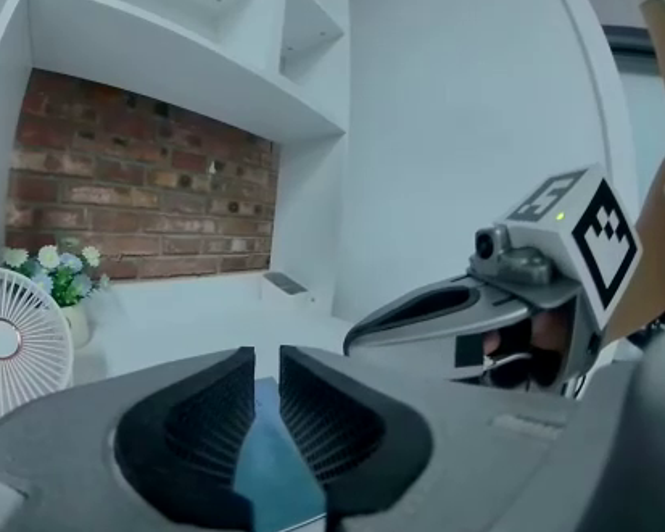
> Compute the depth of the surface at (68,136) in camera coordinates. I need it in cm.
26.6 cm
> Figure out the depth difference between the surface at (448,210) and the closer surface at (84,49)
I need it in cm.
64.9 cm
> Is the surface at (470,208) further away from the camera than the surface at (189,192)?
yes
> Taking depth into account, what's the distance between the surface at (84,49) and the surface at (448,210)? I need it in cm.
101.3 cm
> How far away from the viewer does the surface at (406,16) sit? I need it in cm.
72.5 cm
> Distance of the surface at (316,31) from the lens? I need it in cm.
52.5 cm
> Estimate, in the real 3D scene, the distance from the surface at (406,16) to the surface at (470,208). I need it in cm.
83.4 cm
